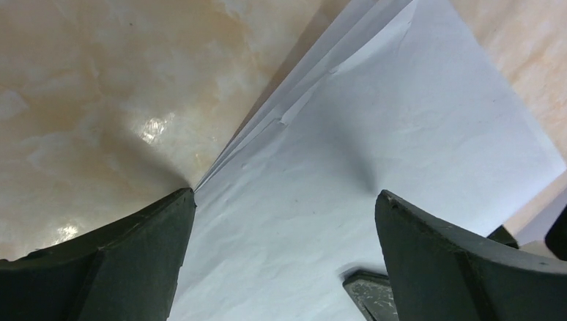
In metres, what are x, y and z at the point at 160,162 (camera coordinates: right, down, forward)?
(-0.052, 0.001, 0.132)

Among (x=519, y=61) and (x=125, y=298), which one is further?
(x=519, y=61)

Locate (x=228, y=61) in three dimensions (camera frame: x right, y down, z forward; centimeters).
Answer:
(-2.1, -3.8, 12.2)

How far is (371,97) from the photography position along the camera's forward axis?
146mm

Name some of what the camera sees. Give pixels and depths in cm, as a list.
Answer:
- fanned sheets (374, 127): 15.1 cm

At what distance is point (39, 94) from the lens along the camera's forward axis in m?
0.096

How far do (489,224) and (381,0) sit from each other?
5.47 inches

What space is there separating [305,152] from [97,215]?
0.311ft

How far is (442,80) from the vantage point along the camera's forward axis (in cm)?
14.8

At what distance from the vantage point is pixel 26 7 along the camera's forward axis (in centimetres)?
8.3

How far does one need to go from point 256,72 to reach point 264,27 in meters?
0.018

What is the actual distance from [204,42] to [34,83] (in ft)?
0.177

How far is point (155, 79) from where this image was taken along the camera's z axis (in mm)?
111

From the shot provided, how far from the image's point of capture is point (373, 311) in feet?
0.601

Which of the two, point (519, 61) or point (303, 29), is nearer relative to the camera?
point (303, 29)

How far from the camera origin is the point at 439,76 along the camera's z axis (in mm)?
147

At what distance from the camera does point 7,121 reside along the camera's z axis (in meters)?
0.095

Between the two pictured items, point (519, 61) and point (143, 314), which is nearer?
point (143, 314)
